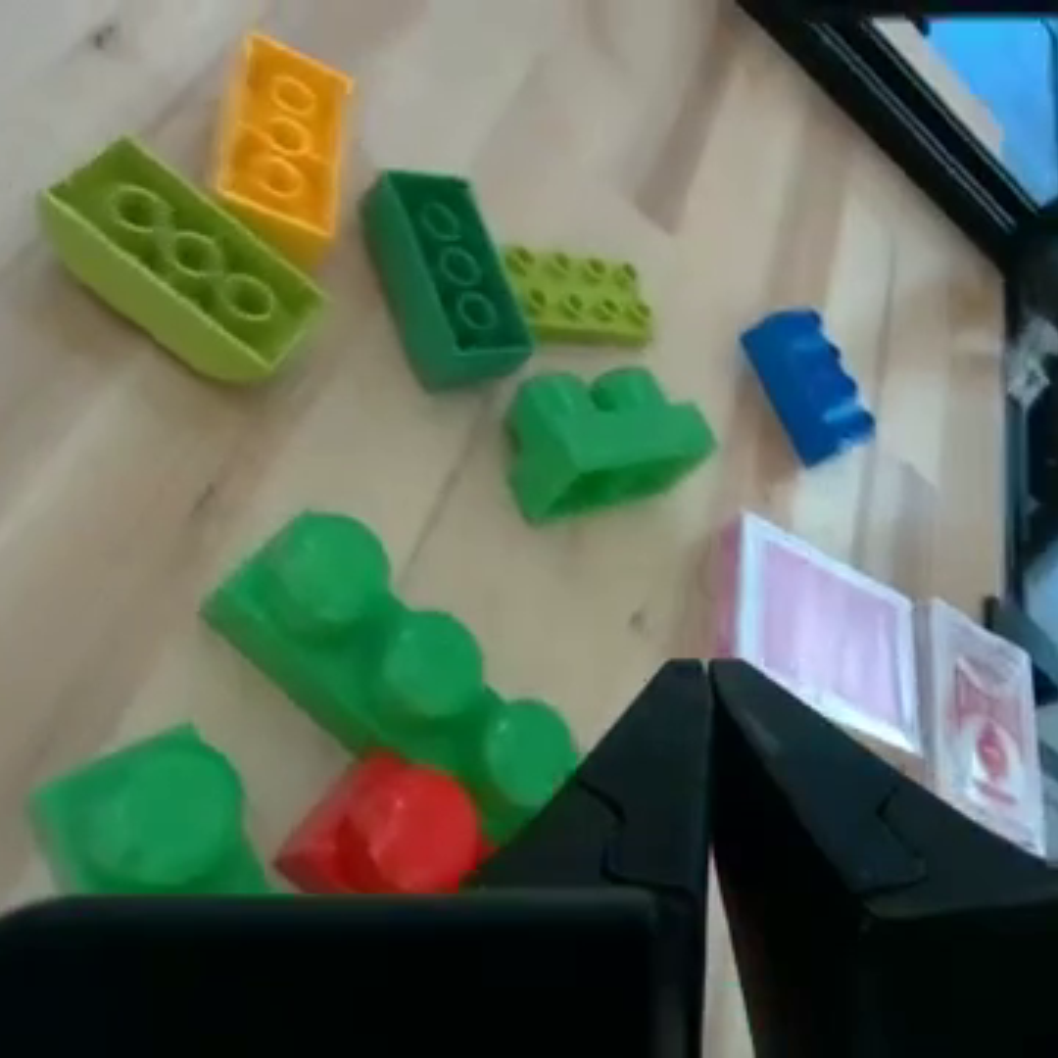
Would the small blue brick seen at (809, 386) be cut away before the middle if you cropped the photo bit by bit from its left side?
a: yes
b: no
b
Suppose two grippers wait at opposite side edges of the image. Which one, right or left, has the longer reach to the small blue brick seen at (809, 386)?
a: left
b: right
a
